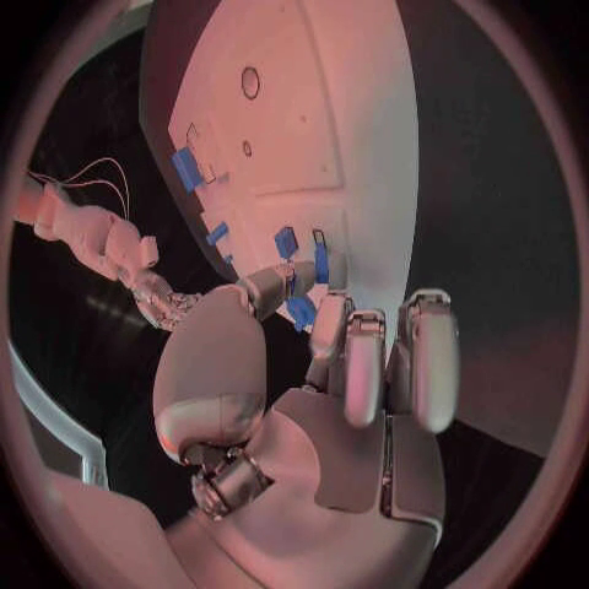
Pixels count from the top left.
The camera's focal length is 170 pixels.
Query: At which pixel can you see the board, and how far away, in centimetres? Answer in JSON.
Result: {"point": [344, 112], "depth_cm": 7.6}
